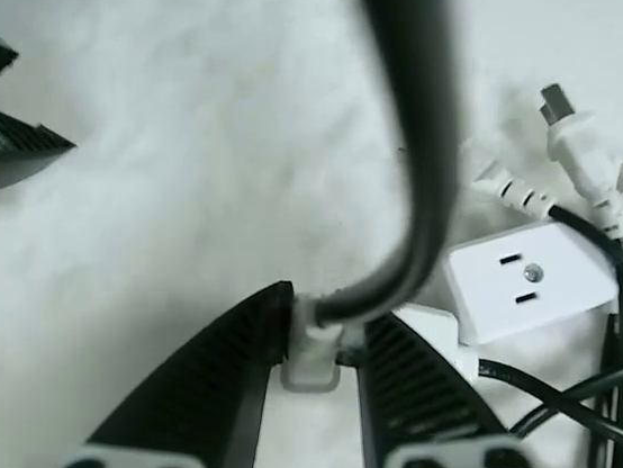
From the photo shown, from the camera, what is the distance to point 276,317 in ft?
0.41

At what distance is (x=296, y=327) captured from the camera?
121mm

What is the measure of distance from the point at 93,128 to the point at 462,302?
146 mm

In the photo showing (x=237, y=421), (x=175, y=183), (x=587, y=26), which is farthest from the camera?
(x=587, y=26)

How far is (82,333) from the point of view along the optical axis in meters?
0.17

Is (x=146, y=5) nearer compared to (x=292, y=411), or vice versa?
(x=292, y=411)

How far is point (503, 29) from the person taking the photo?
0.21 m

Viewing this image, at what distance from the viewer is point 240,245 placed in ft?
0.58

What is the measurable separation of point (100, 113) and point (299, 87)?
77mm

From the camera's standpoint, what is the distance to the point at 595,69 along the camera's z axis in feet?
0.67

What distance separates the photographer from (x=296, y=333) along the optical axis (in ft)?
0.40

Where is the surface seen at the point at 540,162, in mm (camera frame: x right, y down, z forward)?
(84, -26, 187)

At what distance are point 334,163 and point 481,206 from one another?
0.06 m

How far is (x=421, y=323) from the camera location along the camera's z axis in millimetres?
146

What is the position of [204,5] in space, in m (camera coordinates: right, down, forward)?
(-0.046, -0.097, 0.219)

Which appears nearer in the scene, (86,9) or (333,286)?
(333,286)

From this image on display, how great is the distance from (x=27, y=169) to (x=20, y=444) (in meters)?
0.09

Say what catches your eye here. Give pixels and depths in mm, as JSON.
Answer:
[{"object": "white outlet socket", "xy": [531, 278], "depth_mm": 152}, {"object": "small white plug", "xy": [309, 354], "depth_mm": 119}]
